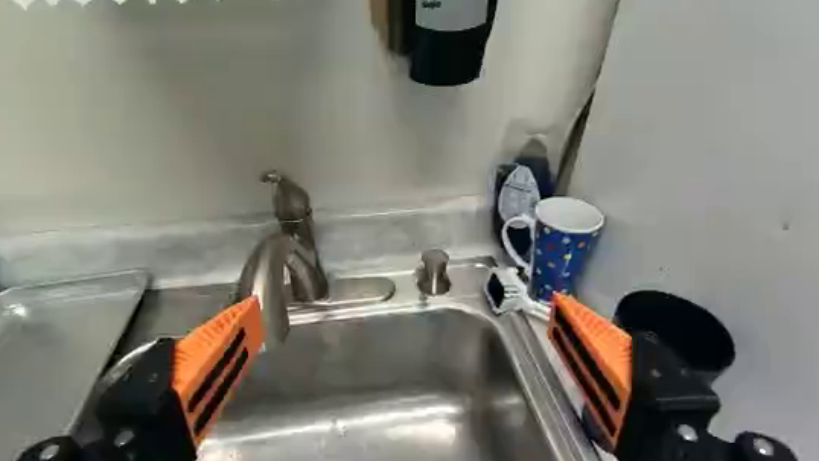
Question: Can you tell me if the blue-patterned cup is right or left of the small metal knob in this shot?
Answer: Right

Question: Getting the blue-patterned cup to the tray seen at x=11, y=384 means moving it which way on screen, right or left?
Answer: Left

Question: To get to the tray seen at x=11, y=384, what vertical direction in the photo does the small metal knob need to move in?
Answer: Down

Question: With the gripper fingers opening to 32 centimeters, is the blue-patterned cup narrow enough to fit between them? Answer yes or no.
Answer: Yes

Question: Taking the tray seen at x=11, y=384 as the starting point, is the blue-patterned cup up or down in the frame?
Answer: Up

